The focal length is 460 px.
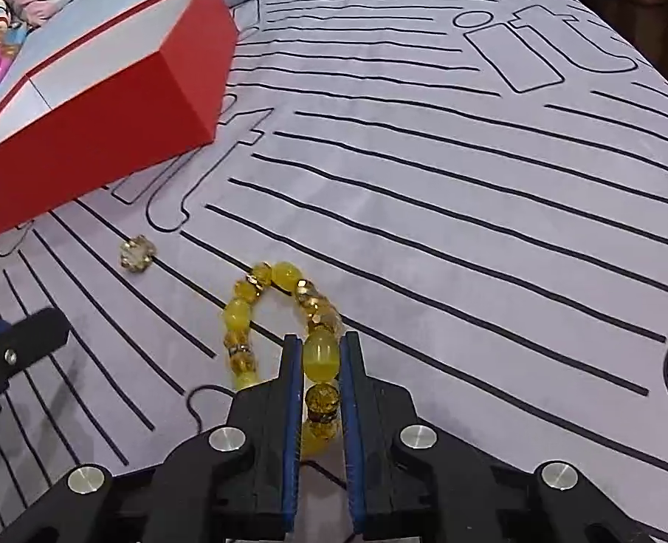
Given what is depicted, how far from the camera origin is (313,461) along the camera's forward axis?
0.132 metres

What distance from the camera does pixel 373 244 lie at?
0.568 ft

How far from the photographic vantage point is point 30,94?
1.200ft

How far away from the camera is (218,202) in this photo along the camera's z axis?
22.0 centimetres

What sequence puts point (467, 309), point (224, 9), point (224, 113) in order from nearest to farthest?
point (467, 309)
point (224, 113)
point (224, 9)

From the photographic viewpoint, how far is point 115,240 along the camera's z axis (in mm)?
232

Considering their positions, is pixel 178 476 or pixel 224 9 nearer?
pixel 178 476

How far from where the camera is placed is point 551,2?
0.243 m

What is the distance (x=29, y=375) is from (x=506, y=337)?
0.720 ft

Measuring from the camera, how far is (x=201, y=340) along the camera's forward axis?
0.174 meters

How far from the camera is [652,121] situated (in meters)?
0.159

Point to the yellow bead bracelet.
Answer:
[274,325]

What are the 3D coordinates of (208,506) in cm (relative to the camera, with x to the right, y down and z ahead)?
(-2.0, 3.8, 6.4)

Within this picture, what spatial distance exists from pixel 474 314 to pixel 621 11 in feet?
1.529

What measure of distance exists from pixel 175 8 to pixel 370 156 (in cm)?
27.4

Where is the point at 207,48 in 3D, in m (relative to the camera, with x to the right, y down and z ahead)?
(-0.086, -0.150, 0.274)

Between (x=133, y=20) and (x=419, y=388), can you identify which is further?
(x=133, y=20)

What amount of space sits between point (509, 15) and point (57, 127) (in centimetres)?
28.9
